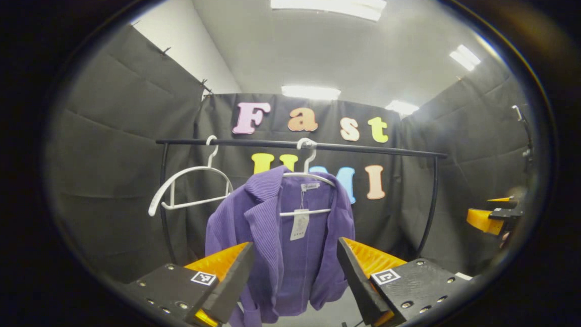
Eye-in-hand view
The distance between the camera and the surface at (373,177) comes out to 119 centimeters.
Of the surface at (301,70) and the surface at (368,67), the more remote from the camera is the surface at (301,70).
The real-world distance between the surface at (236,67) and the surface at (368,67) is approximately 265 centimeters.
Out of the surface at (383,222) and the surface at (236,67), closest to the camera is the surface at (383,222).
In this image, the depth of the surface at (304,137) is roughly 132 centimeters.
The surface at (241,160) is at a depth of 124 centimeters.
